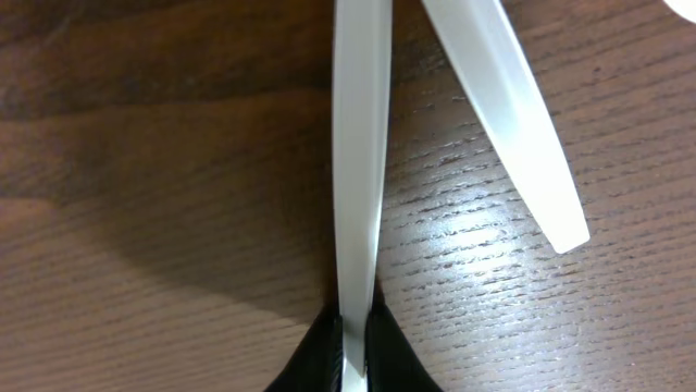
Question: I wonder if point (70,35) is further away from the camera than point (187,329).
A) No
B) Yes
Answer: A

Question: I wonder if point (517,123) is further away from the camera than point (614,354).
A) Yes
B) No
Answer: B

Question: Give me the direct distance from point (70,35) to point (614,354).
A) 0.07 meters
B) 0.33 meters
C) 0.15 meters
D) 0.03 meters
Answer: C

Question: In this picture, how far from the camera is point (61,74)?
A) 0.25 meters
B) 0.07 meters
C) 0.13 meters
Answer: B

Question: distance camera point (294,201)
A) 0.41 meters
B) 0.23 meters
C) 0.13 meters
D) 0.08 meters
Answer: D

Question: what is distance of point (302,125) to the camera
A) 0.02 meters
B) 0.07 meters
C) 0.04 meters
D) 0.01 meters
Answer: B

